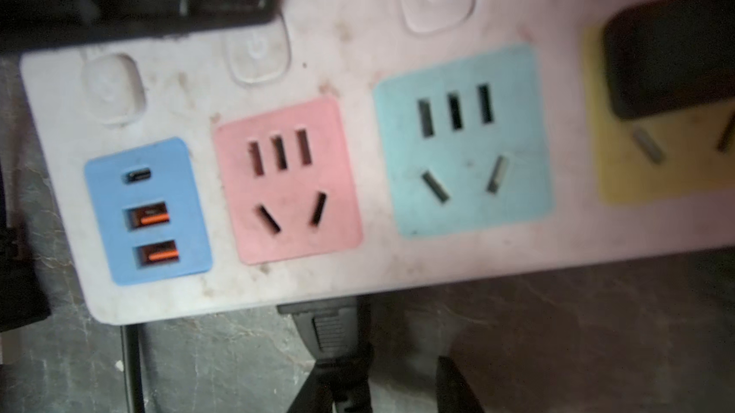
alignment offset from the gripper's centerline to the power strip at (383,142):
left: 0 cm; up: 7 cm
the power strip at (383,142) depth value:
7 cm
